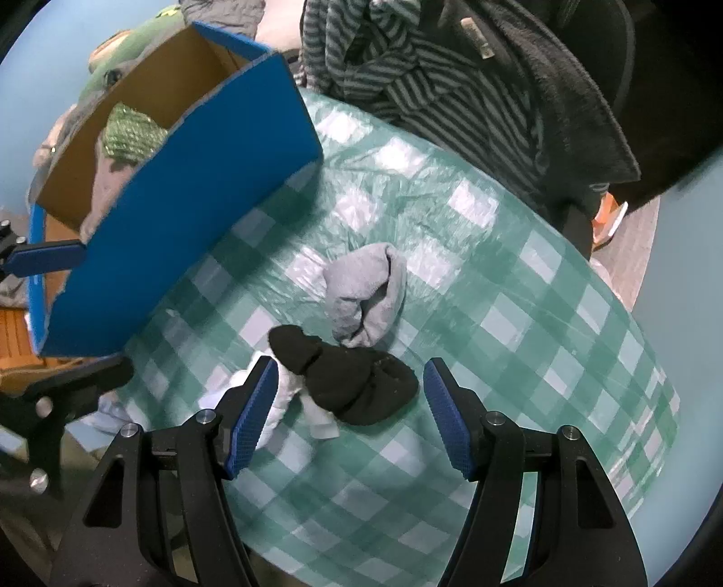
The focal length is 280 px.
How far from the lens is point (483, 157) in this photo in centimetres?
35.4

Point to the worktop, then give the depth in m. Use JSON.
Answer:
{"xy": [519, 361], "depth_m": 0.175}

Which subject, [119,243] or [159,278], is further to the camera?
[159,278]

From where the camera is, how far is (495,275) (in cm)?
18.8

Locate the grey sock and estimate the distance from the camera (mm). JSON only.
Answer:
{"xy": [365, 294], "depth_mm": 149}

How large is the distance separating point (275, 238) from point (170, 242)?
0.085 metres

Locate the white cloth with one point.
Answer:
(282,387)

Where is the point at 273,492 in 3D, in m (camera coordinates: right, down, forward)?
(-0.064, 0.169, 0.183)

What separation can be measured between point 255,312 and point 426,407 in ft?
0.481

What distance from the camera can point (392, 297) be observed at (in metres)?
0.158

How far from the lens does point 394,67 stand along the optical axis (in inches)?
12.70

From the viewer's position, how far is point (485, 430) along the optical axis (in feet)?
0.230

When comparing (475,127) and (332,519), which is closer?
(332,519)

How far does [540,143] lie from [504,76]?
0.099 meters

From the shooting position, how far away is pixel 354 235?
0.207 metres

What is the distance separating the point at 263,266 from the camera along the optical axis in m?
0.214

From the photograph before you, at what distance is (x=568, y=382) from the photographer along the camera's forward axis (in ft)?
0.541

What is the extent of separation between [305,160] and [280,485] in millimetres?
273

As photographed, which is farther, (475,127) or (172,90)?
(475,127)

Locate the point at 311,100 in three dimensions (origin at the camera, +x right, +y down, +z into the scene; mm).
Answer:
(-40, -197, 236)

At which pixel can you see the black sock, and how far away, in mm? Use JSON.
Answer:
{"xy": [357, 384], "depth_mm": 151}
